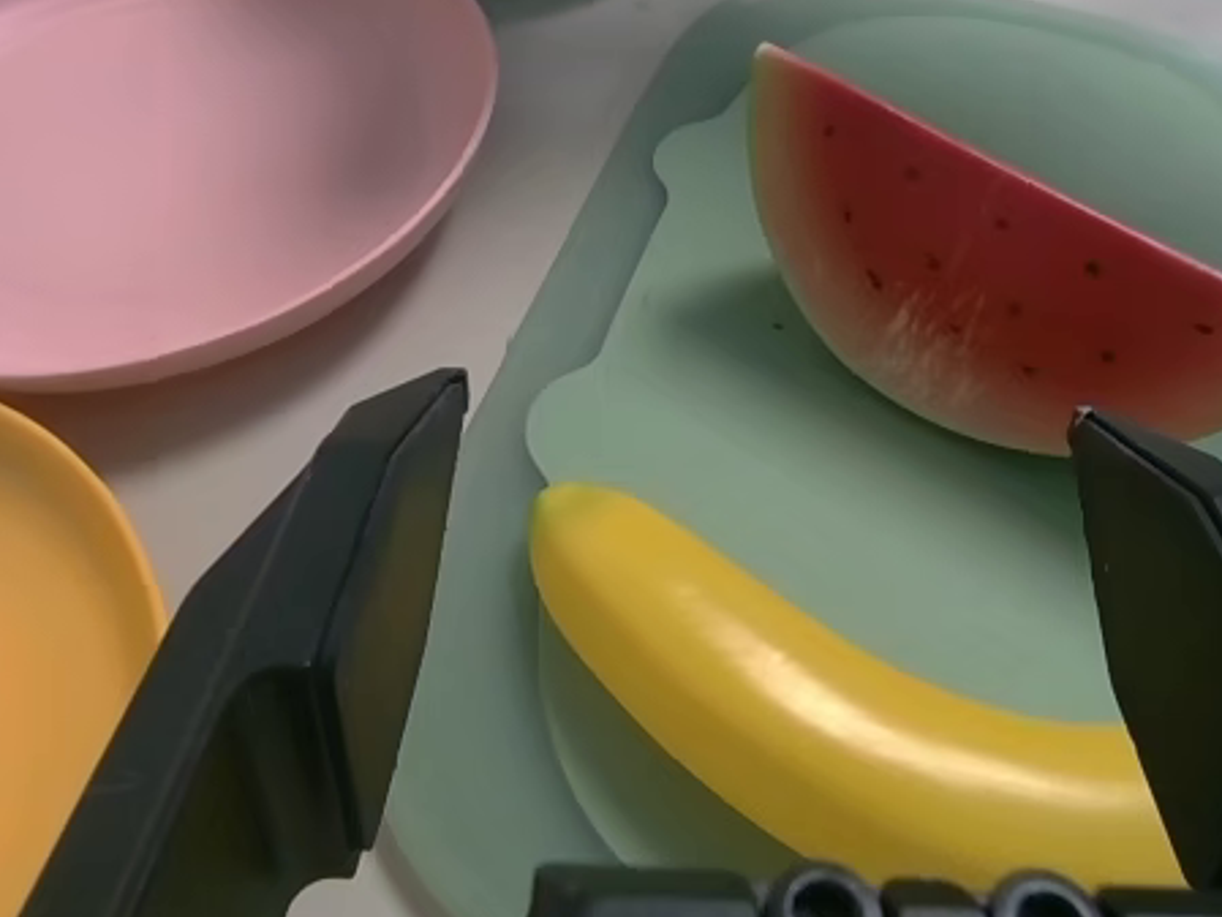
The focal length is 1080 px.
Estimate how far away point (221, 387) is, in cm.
25.7
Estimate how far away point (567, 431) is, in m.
0.252
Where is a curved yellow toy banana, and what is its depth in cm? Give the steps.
Location: (864, 763)
Endpoints: (787, 843), (874, 658)
Apparent size = sqrt((874 - 787)^2 + (843 - 658)^2) = 204 px
True size: about 3.3 cm
Depth = focal length * true size / apparent size = 1080 * 3.3 / 204 = 17.5 cm
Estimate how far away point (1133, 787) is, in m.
0.171
